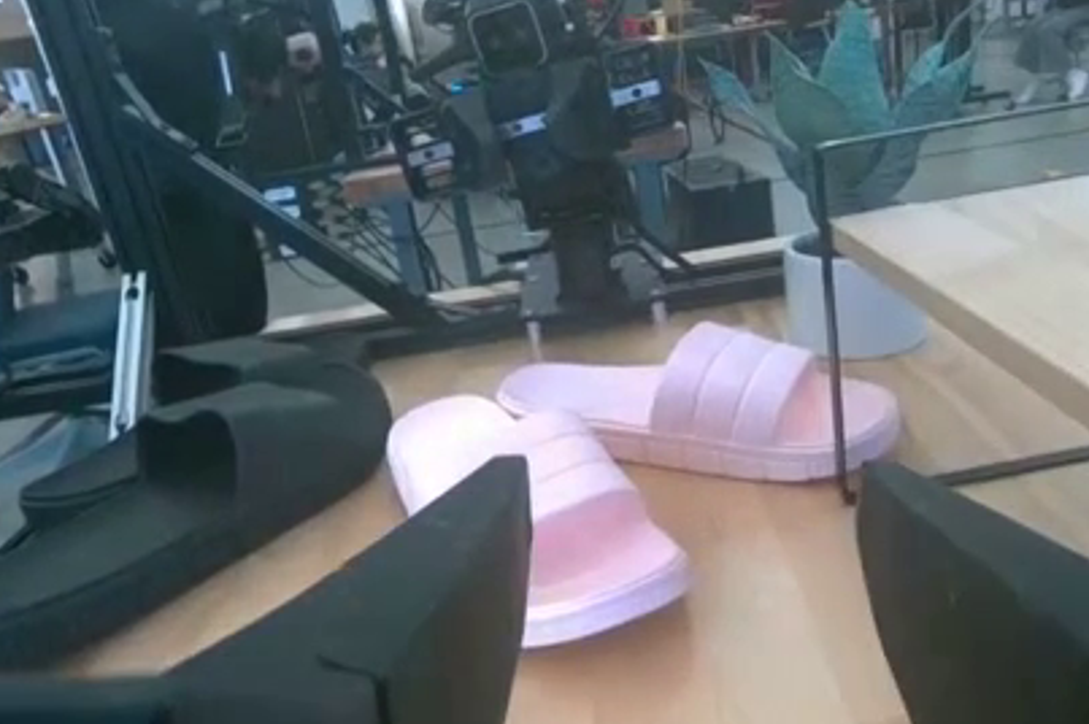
> Copying the photo's arrangement of the black slide at 260,449 and the strap at 736,374 onto a shelf, which side would the black slide at 260,449 occupy, left or right? Answer in JSON.
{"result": "left"}
> Of the black slide at 260,449 or the strap at 736,374, which would a left-moving sweep hit last? Answer in JSON.
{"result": "the black slide"}
